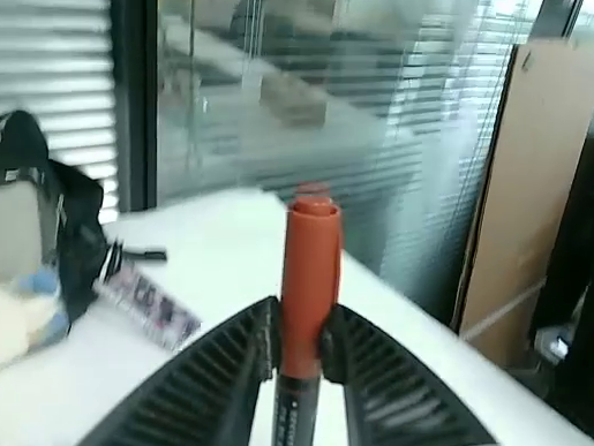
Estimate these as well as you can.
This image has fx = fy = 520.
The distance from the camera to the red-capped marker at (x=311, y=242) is 12.8 centimeters.
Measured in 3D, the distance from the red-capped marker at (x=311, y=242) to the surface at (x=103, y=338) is 45.3 centimeters.
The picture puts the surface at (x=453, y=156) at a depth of 126.0 centimeters.
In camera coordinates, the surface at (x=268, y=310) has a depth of 13.0 centimeters.
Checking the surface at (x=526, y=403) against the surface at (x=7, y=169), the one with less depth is the surface at (x=7, y=169).
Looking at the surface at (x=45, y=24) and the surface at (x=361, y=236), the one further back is the surface at (x=361, y=236).
